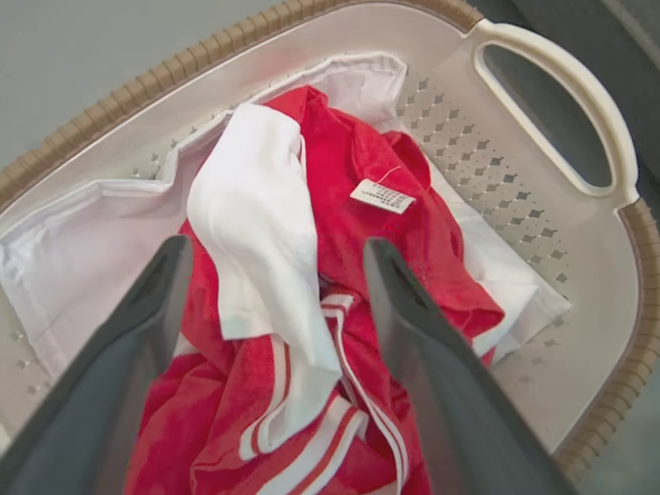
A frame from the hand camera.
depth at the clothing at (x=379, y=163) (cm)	21.4
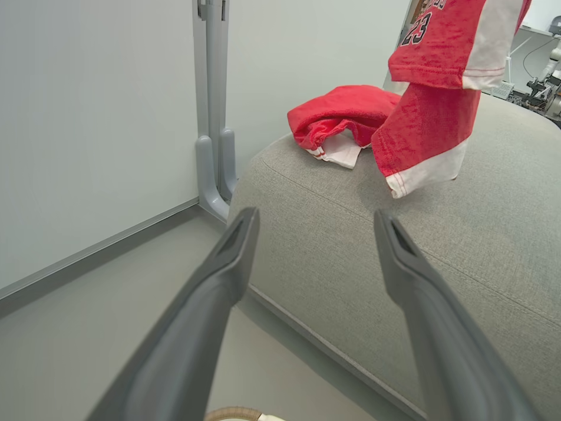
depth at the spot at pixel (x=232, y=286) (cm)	8.2
